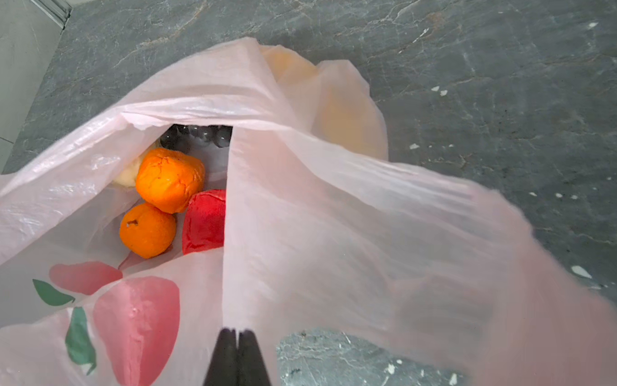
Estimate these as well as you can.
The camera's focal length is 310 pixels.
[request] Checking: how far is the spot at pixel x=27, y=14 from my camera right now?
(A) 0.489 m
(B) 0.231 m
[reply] (A) 0.489 m
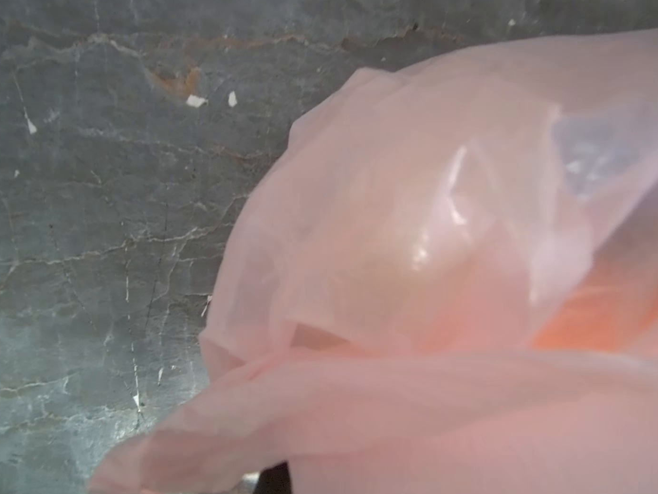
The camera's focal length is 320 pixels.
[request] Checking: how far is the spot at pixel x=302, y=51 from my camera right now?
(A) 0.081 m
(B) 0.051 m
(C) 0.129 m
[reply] (C) 0.129 m
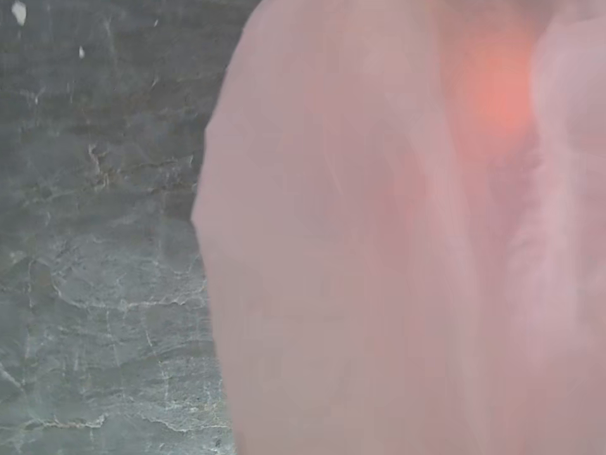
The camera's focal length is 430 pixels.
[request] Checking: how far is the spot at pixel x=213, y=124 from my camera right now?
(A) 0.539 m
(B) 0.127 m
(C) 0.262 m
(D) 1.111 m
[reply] (C) 0.262 m
